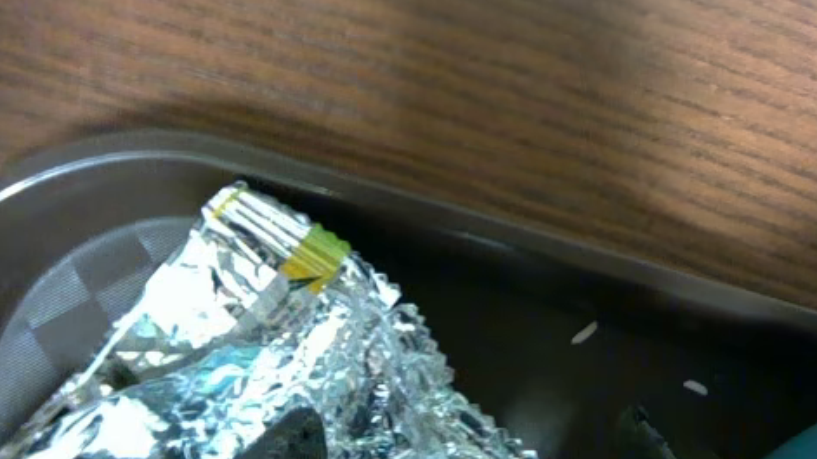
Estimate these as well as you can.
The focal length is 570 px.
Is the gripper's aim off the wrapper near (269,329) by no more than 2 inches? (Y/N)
Y

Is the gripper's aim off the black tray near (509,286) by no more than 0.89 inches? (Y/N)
Y

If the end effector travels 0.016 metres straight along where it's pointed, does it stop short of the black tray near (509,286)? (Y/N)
Y

